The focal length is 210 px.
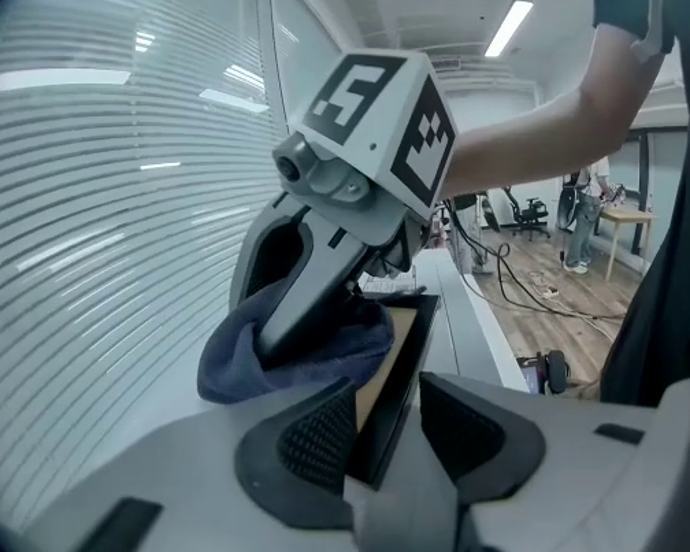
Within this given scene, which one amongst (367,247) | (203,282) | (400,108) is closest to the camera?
(400,108)

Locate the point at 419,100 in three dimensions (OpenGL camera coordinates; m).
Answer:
(0.035, 0.091, -0.082)

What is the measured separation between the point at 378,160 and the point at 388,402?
0.129 m

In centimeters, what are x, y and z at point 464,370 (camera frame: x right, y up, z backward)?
(7.7, -6.4, -11.6)

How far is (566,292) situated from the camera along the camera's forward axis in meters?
1.190

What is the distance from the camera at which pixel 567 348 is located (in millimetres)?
795

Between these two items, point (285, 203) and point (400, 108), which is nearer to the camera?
point (400, 108)

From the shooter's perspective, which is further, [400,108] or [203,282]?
[203,282]

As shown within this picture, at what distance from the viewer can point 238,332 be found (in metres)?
0.130

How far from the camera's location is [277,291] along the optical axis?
13.5 cm

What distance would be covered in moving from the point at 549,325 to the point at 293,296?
173.9 cm

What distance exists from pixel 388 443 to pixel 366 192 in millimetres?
135

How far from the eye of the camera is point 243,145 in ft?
1.737

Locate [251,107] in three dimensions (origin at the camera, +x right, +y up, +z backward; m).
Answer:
(-0.325, 0.533, -0.542)

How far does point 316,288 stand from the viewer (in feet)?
0.404

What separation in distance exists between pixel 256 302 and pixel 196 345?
363mm

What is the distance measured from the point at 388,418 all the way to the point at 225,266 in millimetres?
498

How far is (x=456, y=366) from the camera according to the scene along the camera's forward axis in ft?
0.398

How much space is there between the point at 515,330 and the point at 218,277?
1.659 metres

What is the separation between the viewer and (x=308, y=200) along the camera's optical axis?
133mm

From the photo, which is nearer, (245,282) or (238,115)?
(245,282)

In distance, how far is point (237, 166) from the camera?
517mm

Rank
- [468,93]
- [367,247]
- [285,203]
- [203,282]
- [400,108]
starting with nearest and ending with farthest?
[400,108] → [367,247] → [285,203] → [203,282] → [468,93]
